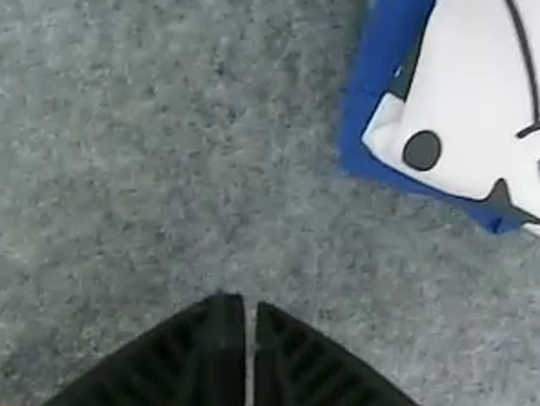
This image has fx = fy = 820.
Q1. How far away does the surface at (339, 44) sit from the point where this was shot (inches)?
A1. Around 9.3 inches

Q2. Is the gap between the camera and the surface at (366, 250) smaller than 6 inches?
A2. No

Q3. How far is the surface at (497, 51) from me, looking through this camera (inches)?
A3. Around 8.2 inches

Q4. distance from camera to the surface at (277, 28) (inches)?
A4. Around 9.2 inches

Q5. distance from camera to the surface at (33, 159) (inches)?
A5. Around 9.3 inches

